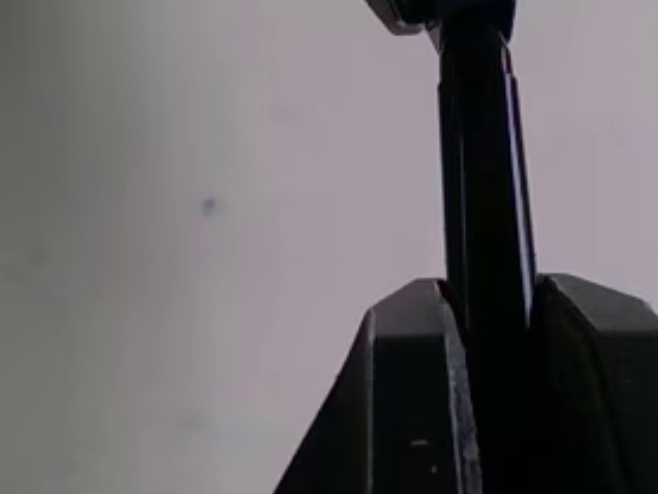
The distance between the lens and the spot at pixel 205,269 is 161 millimetres.
Comparing the spot at pixel 108,452 with the spot at pixel 165,198, the nearer to the camera is the spot at pixel 108,452.
Measured in 3D, the distance from the spot at pixel 8,295 to the spot at pixel 319,433 is 100 millimetres.
Between the spot at pixel 319,433 and the spot at pixel 8,295, the object deeper in the scene is the spot at pixel 8,295.
The spot at pixel 131,184 is at a depth of 167 millimetres.
From the lens, the spot at pixel 214,181 is about 168 millimetres away.
